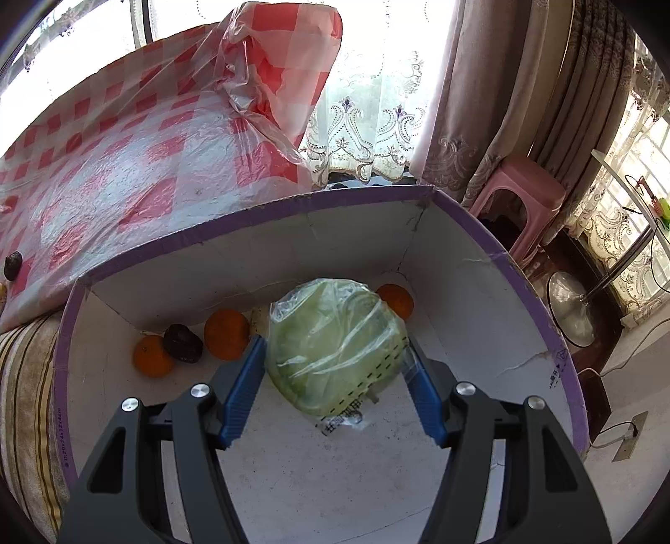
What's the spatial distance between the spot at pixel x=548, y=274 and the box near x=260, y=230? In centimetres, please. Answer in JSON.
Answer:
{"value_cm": 147.9}
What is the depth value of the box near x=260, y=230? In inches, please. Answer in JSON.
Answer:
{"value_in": 6.9}
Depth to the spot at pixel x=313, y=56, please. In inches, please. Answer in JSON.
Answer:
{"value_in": 9.5}
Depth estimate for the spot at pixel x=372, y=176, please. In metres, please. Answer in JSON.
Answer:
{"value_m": 1.096}
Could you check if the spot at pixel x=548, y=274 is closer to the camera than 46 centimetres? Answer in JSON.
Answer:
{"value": false}
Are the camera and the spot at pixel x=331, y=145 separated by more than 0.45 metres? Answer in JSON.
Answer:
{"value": true}
